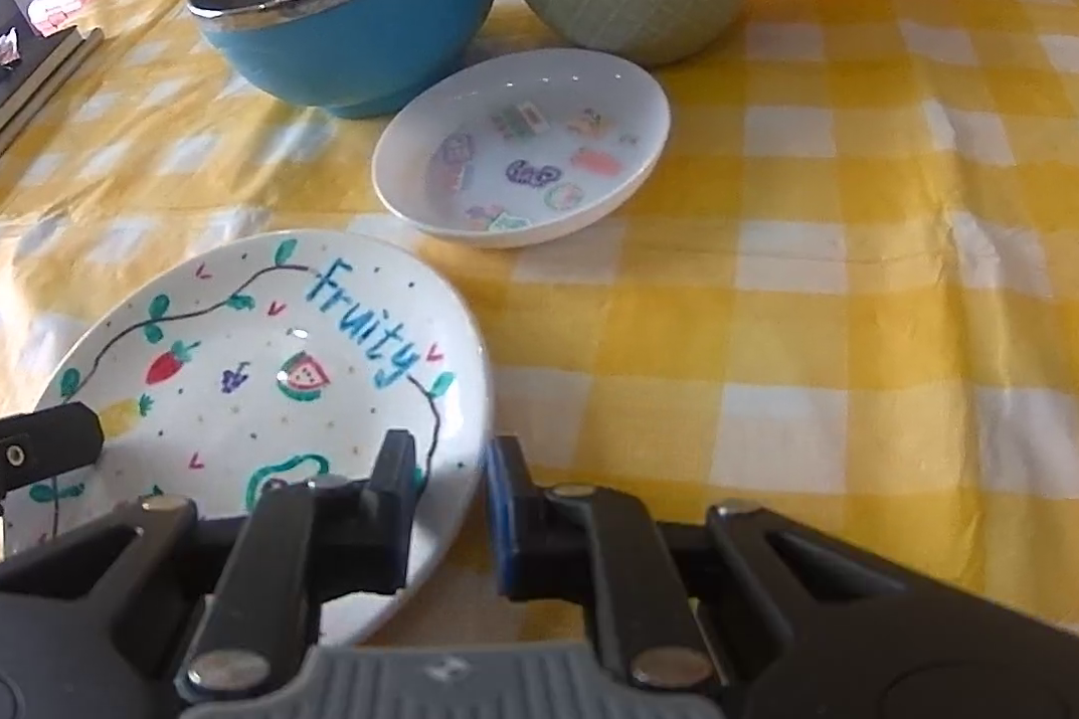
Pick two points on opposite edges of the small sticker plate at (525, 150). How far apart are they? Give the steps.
Physical span ≈ 9.4 cm
Opposite edges: (372, 184), (673, 114)
Span in the image = √((673 − 372)² + (184 − 114)²) = 309 px
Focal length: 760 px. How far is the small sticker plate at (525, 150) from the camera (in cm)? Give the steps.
Depth = focal length × physical span / span in the image = 760 × 9.4 / 309 = 23.1 cm
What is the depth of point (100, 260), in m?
0.270
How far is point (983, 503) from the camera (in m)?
0.119
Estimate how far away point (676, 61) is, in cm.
25.2
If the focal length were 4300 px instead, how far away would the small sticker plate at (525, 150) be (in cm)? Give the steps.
Depth = focal length × physical span / span in the image = 4300 × 9.4 / 309 = 130.8 cm
